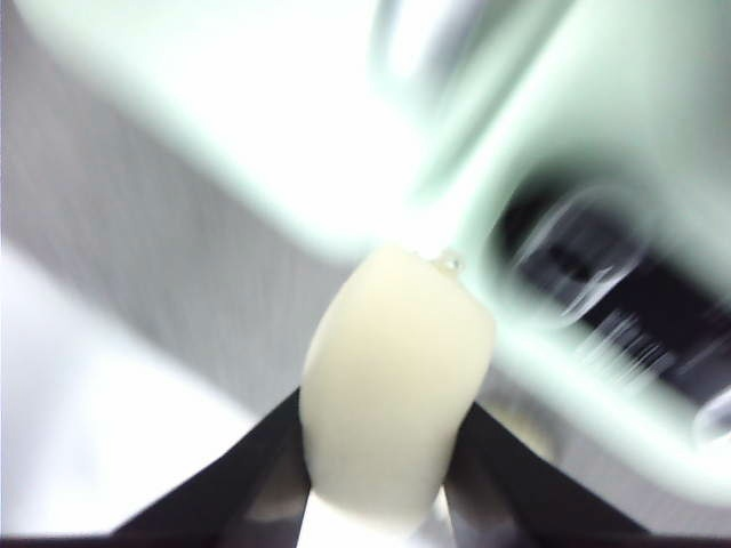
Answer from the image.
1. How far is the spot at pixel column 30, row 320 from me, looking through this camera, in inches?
That's 12 in.
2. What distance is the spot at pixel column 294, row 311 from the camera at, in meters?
About 0.27 m.
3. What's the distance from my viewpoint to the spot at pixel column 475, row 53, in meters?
It's about 0.15 m away.
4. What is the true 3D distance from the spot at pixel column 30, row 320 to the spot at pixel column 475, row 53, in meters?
They're about 0.29 m apart.
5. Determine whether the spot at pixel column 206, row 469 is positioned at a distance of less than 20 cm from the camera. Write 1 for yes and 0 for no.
1
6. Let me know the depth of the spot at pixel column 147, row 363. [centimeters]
Around 30 cm.
